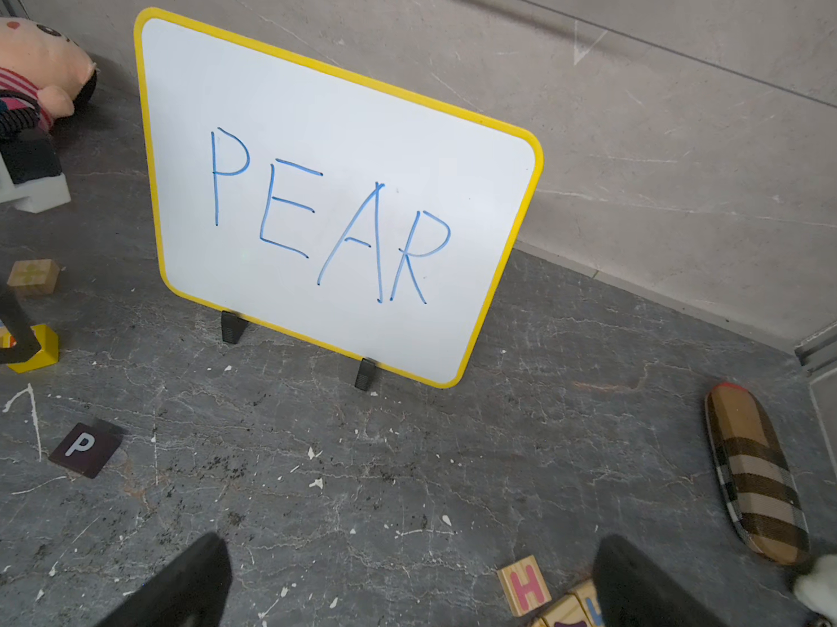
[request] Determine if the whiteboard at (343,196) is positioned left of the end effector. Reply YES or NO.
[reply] YES.
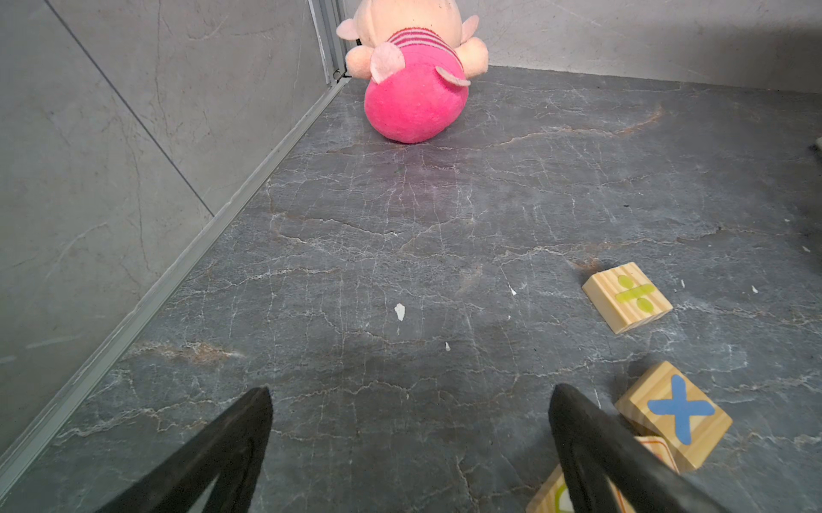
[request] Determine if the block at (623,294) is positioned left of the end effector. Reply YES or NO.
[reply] NO.
